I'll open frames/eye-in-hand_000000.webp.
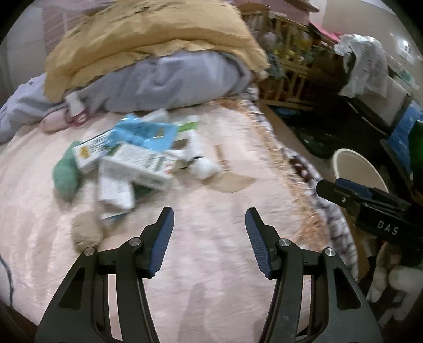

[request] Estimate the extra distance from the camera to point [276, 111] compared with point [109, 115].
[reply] Around 674 millimeters
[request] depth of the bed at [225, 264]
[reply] Around 164 millimeters
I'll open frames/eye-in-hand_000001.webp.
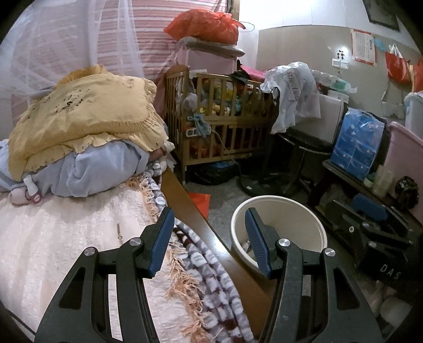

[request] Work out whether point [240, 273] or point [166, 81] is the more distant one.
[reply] Point [166, 81]
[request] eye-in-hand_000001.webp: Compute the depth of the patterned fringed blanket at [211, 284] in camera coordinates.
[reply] Around 218 millimeters
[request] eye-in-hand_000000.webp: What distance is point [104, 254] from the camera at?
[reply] Around 67 millimeters
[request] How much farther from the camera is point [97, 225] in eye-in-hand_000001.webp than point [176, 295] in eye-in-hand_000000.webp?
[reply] 181 millimeters
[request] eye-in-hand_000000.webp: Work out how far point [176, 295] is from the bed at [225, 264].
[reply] Around 67 millimeters
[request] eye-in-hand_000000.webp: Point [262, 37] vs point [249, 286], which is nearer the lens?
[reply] Point [249, 286]
